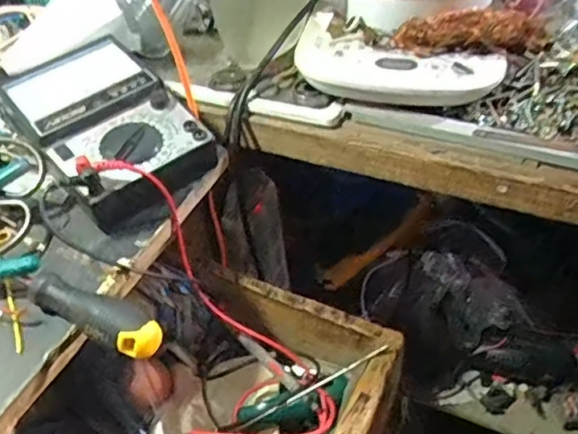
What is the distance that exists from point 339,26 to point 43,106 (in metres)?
0.273

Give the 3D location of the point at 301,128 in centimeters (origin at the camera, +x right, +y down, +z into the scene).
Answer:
(1.0, -7.3, 51.6)

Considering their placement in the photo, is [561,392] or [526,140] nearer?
[526,140]

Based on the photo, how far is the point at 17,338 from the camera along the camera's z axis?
394 millimetres

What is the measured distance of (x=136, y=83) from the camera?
49.5 centimetres

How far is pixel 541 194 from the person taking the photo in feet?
1.490

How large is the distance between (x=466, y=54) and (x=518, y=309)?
37.6 centimetres

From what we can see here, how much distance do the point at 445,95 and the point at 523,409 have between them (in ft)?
1.432

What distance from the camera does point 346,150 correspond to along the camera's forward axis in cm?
50.4

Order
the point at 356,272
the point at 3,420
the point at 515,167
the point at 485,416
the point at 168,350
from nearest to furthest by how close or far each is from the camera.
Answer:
the point at 3,420 → the point at 515,167 → the point at 168,350 → the point at 485,416 → the point at 356,272

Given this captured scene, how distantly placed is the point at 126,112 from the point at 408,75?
0.221m

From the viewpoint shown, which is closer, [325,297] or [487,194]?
[487,194]

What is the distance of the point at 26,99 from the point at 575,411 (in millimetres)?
663

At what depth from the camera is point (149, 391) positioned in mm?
522

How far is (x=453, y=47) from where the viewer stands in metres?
0.507

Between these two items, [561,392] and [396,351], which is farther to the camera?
[561,392]

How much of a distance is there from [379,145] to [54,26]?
0.308 metres

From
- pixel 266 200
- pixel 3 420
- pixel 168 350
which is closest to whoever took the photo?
pixel 3 420

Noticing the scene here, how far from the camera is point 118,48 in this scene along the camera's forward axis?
1.741 feet

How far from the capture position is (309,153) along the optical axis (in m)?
0.524

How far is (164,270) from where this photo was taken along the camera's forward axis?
1.732 ft

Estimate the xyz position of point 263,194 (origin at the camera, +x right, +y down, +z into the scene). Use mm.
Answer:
(-27, -23, 651)

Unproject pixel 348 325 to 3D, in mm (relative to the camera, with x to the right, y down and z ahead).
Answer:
(47, 85, 486)
